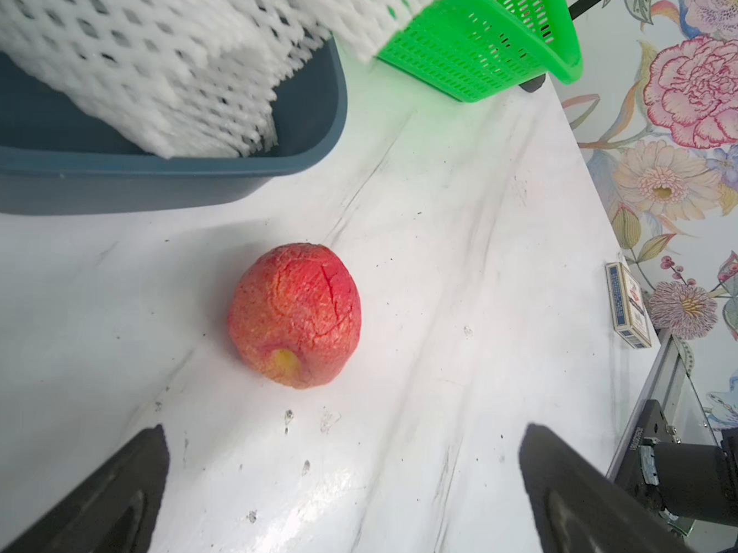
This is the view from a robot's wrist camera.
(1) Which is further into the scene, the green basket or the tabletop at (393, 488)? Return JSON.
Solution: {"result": "green basket"}
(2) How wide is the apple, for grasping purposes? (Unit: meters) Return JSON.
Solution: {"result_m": 0.050}
